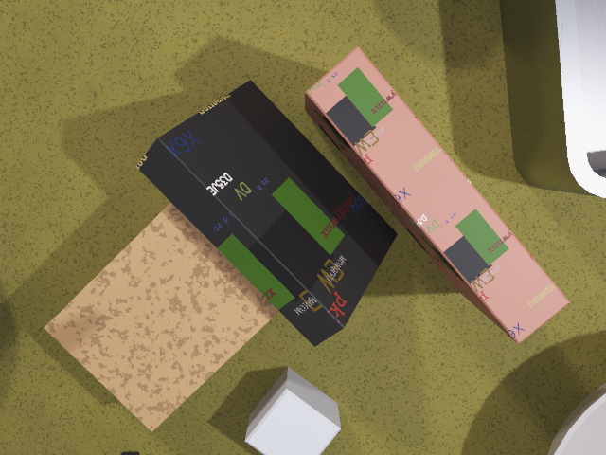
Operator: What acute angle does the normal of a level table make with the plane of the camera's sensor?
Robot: 83 deg.
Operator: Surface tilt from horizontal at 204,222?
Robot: 34 deg.
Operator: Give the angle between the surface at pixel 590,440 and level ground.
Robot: 11 deg.
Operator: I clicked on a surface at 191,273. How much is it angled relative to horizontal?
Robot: 0 deg.
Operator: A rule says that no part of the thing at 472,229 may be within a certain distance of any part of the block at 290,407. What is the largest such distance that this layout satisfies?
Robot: 10cm.
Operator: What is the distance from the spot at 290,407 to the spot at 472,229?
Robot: 14cm.
